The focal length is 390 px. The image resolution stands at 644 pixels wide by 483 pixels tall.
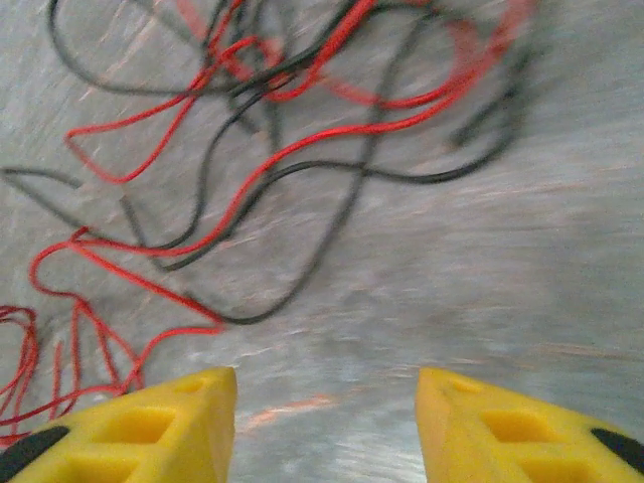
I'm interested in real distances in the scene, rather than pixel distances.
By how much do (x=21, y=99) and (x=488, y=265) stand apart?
41.6 cm

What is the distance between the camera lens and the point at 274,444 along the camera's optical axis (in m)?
0.19

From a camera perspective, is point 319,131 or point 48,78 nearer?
point 319,131

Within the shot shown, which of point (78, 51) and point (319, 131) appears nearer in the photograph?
point (319, 131)

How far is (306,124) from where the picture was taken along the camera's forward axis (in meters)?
0.18

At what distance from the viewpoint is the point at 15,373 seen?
0.33 m

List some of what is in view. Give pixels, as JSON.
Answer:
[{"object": "cables", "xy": [268, 86]}]

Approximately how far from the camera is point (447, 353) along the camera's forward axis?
0.15 meters

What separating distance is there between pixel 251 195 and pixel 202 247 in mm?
44

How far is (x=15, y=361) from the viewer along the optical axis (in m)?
0.34

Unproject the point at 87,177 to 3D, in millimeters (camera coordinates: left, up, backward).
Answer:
(176, 45, -287)

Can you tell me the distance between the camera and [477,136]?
0.474ft

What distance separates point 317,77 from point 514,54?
8.4 centimetres

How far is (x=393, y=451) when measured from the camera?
15.6cm

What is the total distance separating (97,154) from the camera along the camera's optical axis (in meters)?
0.28

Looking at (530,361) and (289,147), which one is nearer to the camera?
(530,361)

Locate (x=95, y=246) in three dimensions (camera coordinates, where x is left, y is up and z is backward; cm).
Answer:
(16.4, -0.6, -27.7)

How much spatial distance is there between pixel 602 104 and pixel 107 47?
30.6cm
